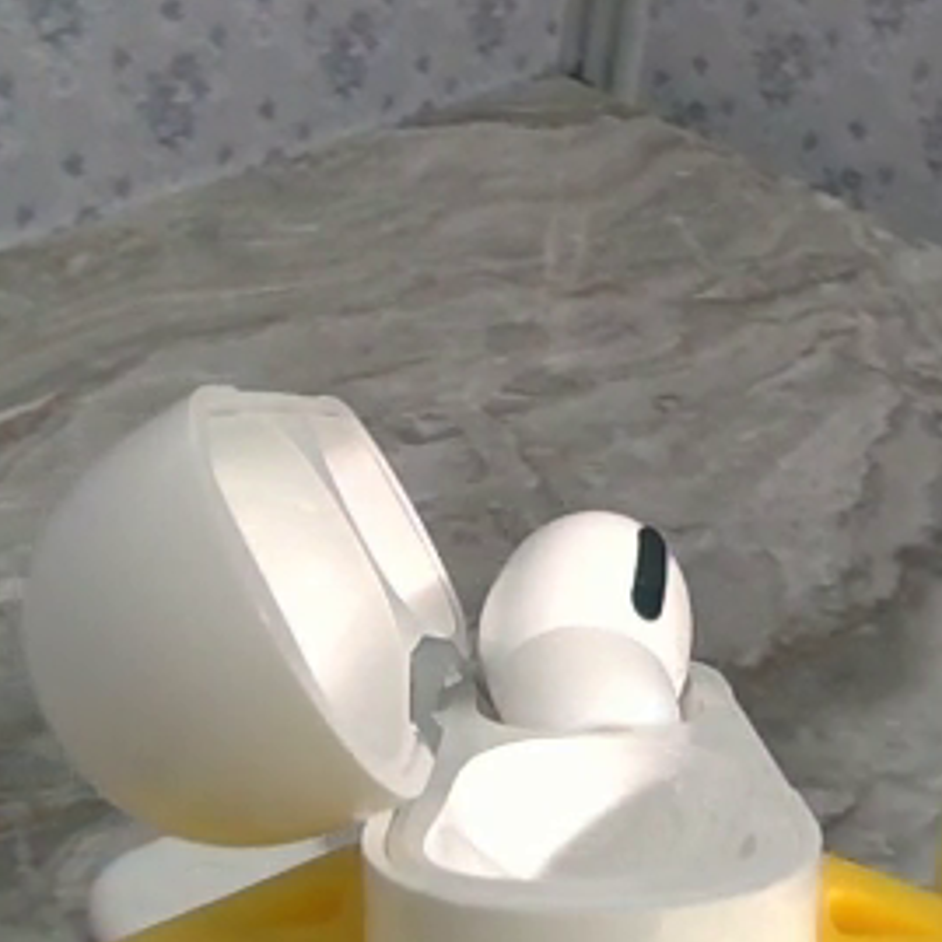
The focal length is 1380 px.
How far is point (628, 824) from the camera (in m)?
0.067
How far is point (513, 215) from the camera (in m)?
0.695
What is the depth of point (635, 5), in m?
0.876
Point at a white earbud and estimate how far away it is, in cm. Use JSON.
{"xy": [586, 618], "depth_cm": 8.6}
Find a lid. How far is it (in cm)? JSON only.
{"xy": [243, 600], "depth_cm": 5.5}
